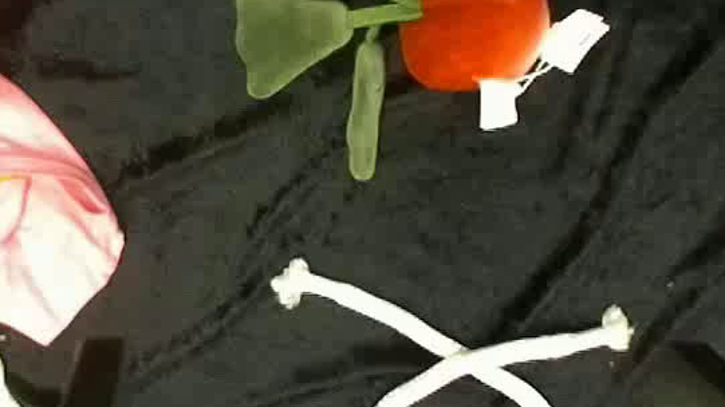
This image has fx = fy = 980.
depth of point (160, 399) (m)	0.688
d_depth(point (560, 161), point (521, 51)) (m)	0.087
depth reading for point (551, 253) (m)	0.650
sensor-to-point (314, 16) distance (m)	0.579
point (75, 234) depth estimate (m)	0.631
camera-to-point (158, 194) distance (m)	0.641
